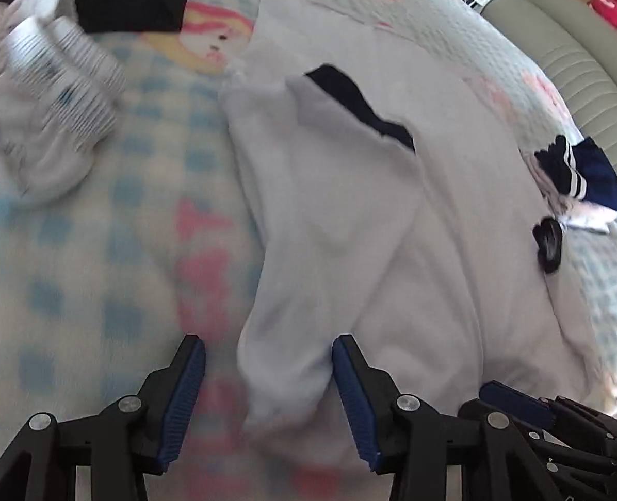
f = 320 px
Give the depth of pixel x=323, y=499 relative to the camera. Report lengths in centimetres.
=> 9.8
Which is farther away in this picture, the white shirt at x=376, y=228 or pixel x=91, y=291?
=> white shirt at x=376, y=228
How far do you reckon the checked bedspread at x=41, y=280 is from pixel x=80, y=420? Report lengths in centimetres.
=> 5.7
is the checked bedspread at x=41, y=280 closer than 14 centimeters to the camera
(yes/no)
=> yes
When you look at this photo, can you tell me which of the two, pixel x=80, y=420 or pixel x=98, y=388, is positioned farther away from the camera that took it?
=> pixel x=98, y=388
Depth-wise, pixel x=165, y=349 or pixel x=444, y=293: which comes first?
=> pixel x=165, y=349
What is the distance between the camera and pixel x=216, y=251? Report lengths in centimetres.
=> 12.4
